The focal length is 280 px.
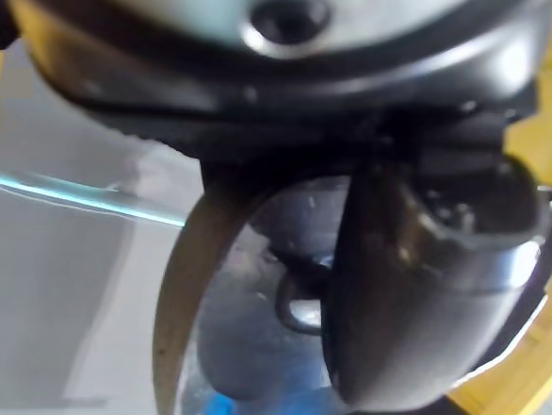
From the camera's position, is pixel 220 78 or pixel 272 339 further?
pixel 272 339

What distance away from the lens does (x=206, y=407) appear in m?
0.093

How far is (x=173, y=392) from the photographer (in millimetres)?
87

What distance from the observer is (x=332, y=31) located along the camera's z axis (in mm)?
45

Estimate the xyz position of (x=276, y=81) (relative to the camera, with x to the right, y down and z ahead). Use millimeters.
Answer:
(0, -21, 48)

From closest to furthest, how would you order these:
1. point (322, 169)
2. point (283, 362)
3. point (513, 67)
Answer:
1. point (513, 67)
2. point (322, 169)
3. point (283, 362)

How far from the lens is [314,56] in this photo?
0.153 feet

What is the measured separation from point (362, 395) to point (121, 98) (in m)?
0.085

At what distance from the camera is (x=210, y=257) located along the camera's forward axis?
83 mm

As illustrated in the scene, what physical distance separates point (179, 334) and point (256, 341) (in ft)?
0.082

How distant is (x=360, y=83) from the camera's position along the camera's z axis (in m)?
0.047

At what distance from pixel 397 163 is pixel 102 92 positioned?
0.055 meters

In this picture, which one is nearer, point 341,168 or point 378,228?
point 378,228

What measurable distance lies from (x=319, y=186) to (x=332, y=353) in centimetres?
4.5

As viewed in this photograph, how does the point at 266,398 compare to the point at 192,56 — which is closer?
the point at 192,56

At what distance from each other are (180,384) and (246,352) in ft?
0.071

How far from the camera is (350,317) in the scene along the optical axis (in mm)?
64

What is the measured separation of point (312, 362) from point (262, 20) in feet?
0.342

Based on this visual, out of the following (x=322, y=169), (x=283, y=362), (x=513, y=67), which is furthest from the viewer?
(x=283, y=362)

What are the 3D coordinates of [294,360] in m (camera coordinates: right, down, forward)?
(0.007, 0.055, 0.100)

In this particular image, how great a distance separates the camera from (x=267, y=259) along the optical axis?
87mm

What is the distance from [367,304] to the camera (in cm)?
5.9

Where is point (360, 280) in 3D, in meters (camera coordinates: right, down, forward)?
(0.018, 0.016, 0.059)
